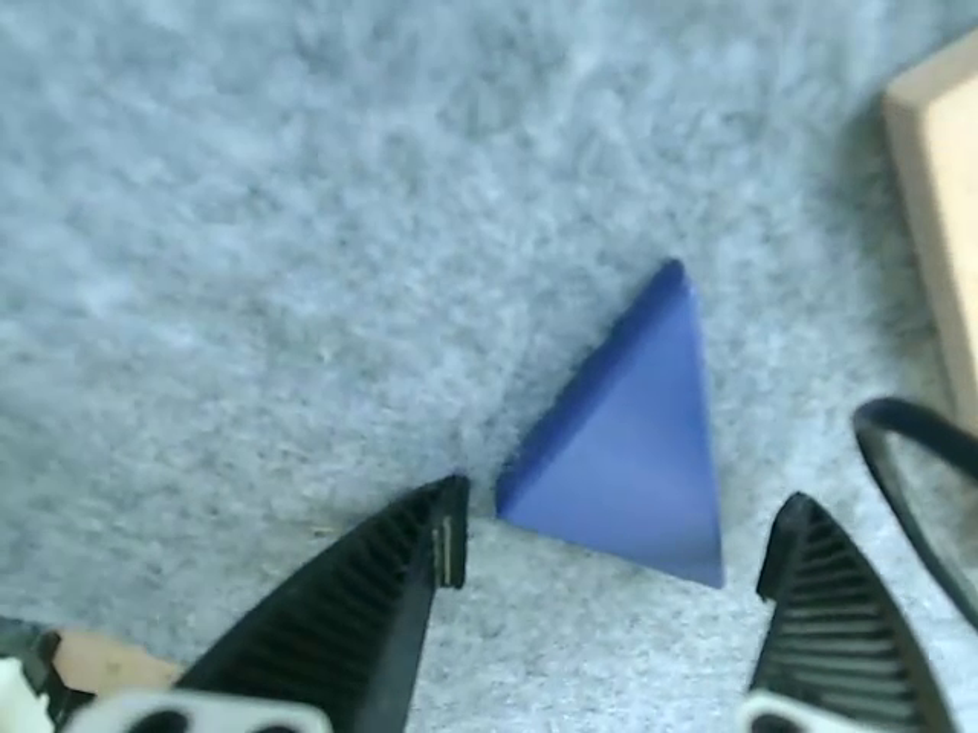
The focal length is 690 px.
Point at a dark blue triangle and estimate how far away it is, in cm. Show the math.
Position in the image: (628, 428)
Endpoints: (528, 433), (710, 422)
Span in the image = √((710 − 528)² + (433 − 422)²) = 182 px
True span ≈ 2.7 cm
Depth = focal length × true span / span in the image = 690 × 2.7 / 182 = 10.2 cm
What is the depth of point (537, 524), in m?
0.11
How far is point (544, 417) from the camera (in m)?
0.10
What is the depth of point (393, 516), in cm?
10.6
